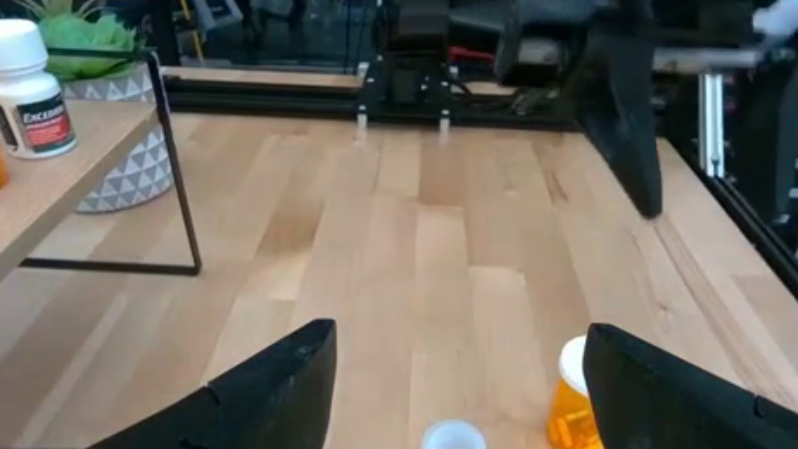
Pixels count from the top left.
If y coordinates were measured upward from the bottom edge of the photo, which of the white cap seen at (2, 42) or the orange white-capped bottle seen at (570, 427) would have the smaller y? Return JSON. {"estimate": "the orange white-capped bottle"}
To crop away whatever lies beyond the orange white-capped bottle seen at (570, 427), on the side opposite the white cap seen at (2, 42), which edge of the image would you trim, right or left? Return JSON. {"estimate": "right"}
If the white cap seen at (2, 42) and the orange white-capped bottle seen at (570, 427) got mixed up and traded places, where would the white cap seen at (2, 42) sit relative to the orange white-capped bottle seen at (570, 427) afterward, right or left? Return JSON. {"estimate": "right"}
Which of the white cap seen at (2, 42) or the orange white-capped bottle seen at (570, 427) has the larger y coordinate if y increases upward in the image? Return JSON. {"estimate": "the white cap"}
